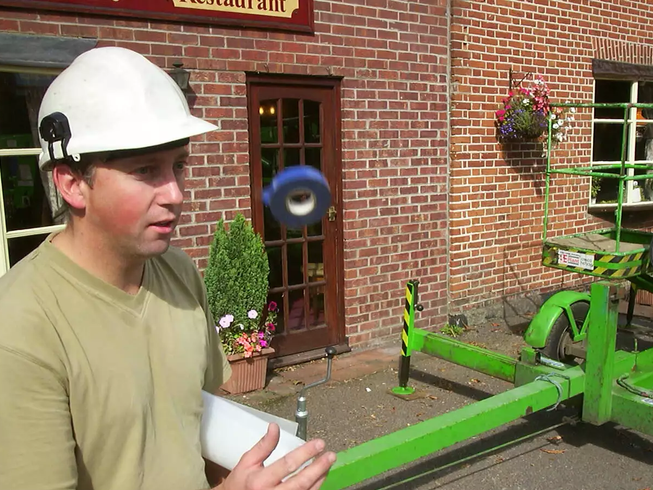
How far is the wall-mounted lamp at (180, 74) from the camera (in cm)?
530.9
